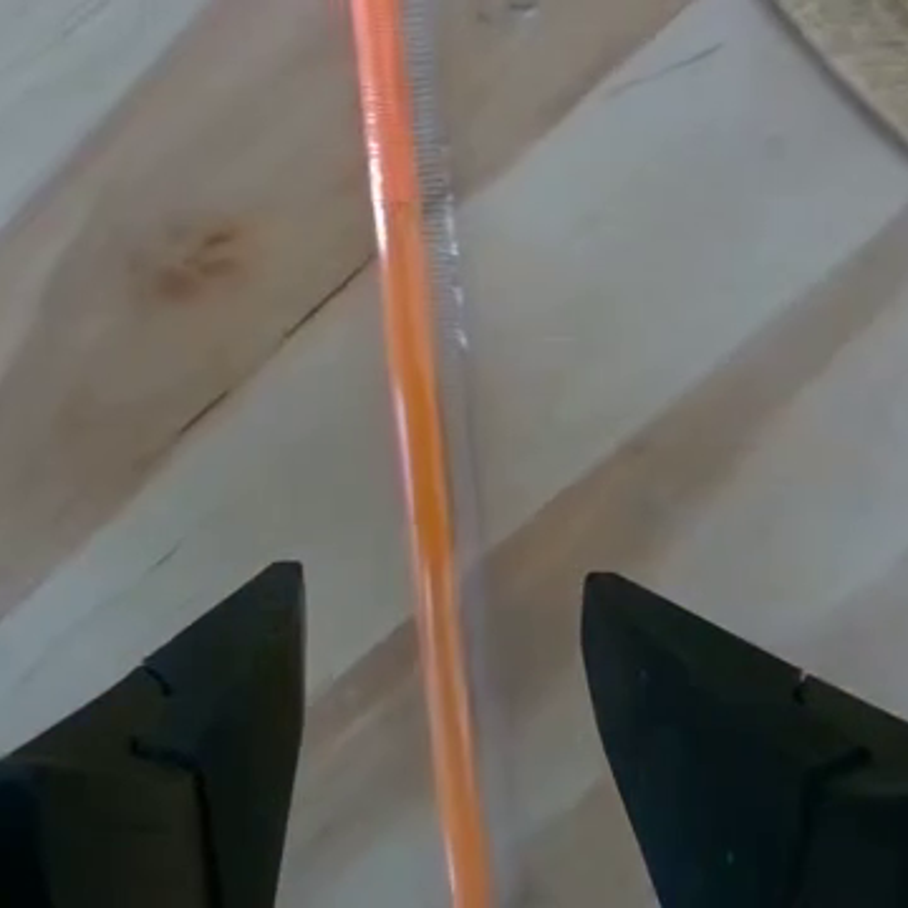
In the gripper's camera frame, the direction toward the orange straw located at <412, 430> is up.
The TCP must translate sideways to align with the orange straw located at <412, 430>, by 0.5 cm to the left.
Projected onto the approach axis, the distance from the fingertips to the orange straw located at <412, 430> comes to 2.3 cm.
